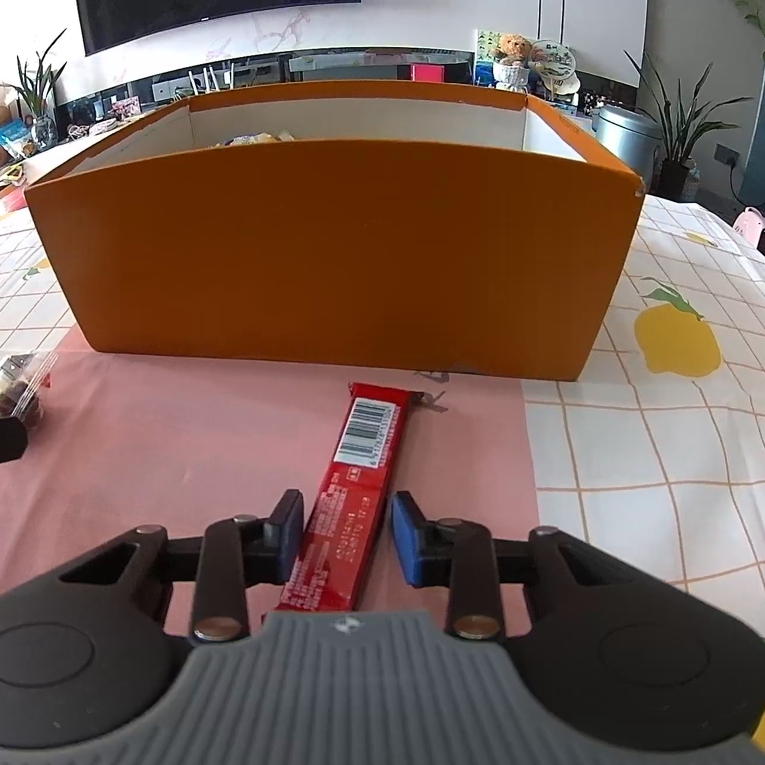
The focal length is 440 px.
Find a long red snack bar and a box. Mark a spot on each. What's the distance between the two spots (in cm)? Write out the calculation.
Long red snack bar: pixel (356, 489), depth ≈ 16.2 cm
Box: pixel (332, 248), depth ≈ 17.7 cm
Gap across the image ≈ 9.7 cm
Depth gap = 17.7 - 16.2 = 1.5 cm
Straight-line distance = √(gap across the image² + depth gap²) = √(9.7² + 1.5²) = 9.8 cm
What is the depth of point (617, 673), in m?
0.04
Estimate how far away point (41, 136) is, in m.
1.41
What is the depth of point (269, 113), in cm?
30.8
